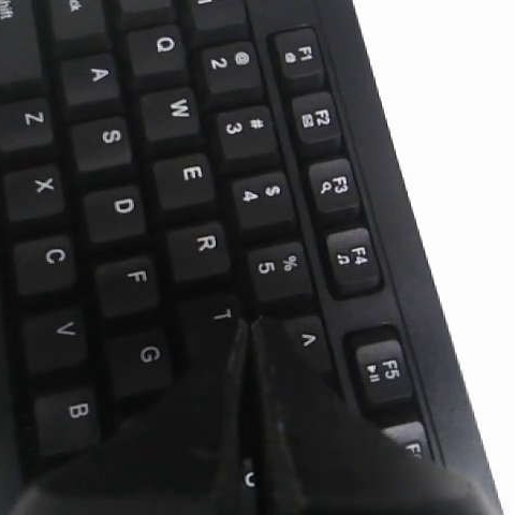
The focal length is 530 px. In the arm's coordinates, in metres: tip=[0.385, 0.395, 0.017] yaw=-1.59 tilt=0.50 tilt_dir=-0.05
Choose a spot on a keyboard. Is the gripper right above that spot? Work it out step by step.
Keyboard: pixel (115, 215)
Spot straight below the gripper: (246, 380)
Gap right in the image ≈ -0.034 m
Gap up in the image ≈ 0.040 m
Image right, in the arm's axes = (cos(yaw), sin(yaw)) = (cos(-1.59), sin(-1.59)) = (-0.019, -1.000)
Image up, in the arm's axes = (-sin(yaw), cos(yaw)) = (1.000, -0.019)
Move = gap right × image right + gap up × image up = -0.034 × (-0.019, -1.000) + 0.040 × (1.000, -0.019) = (0.041, 0.033) m
Target = tip + move = (0.385, 0.395) + (0.041, 0.033) = (0.426, 0.428) m
Length of the move = √(0.041² + 0.033²) = 0.053 m
Lined up (within 0.02 m)? 0.053 ≥ 0.02, so no
